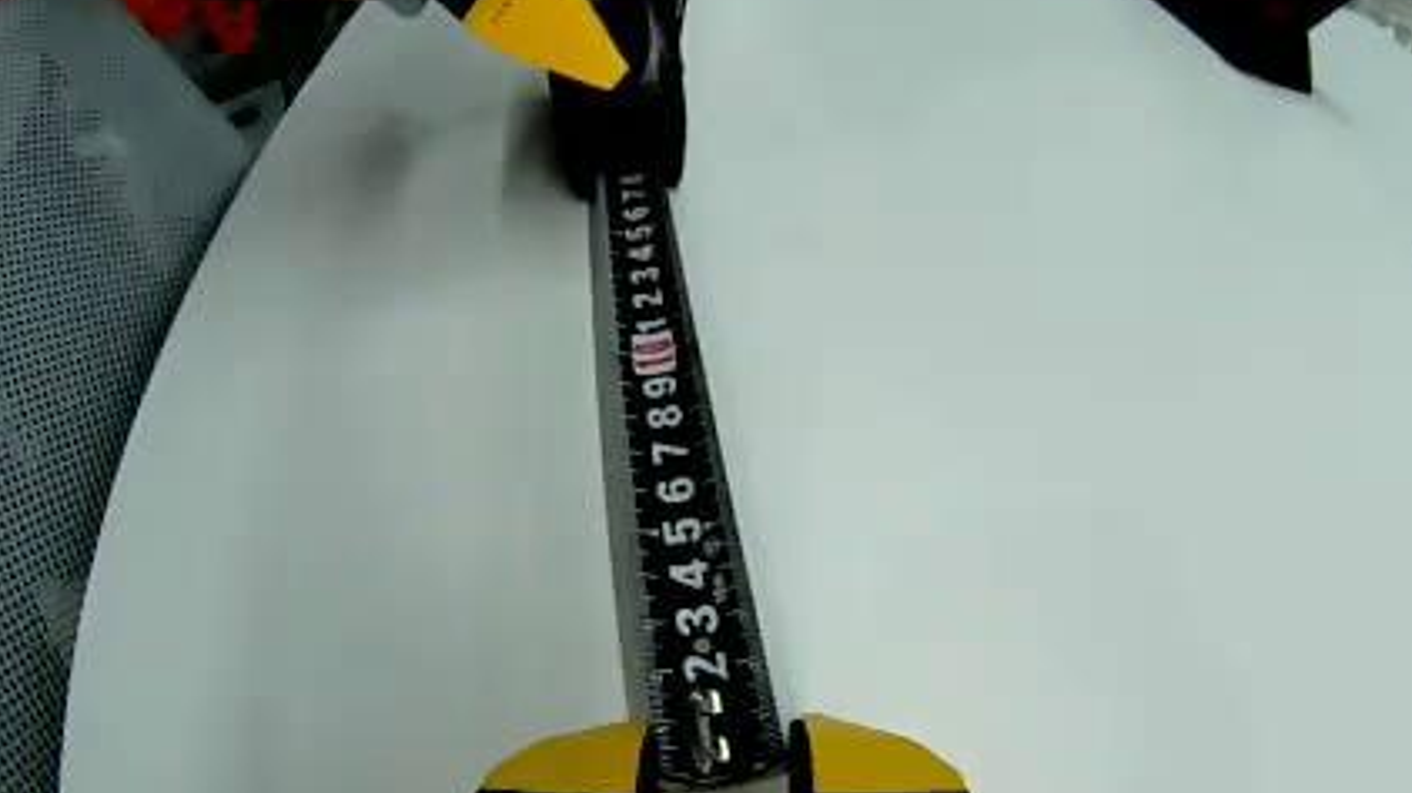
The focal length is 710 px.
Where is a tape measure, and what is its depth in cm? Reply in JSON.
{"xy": [674, 523], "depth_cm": 15.2}
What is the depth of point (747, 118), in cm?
27.8
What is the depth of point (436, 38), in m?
0.36
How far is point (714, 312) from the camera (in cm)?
20.8
